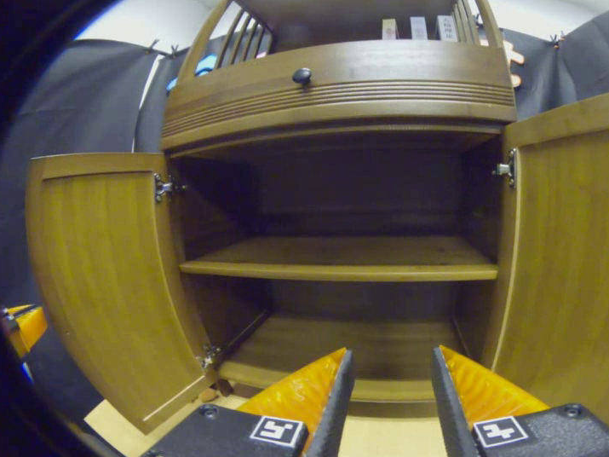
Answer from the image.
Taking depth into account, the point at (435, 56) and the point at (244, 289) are 71 cm apart.
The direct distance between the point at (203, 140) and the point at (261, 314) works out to 58 cm.
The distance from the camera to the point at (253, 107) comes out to 38 cm.
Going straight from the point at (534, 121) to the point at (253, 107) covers 38 cm.
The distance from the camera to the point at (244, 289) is 71 cm.
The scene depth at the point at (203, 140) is 42 cm.
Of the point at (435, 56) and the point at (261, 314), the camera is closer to the point at (435, 56).
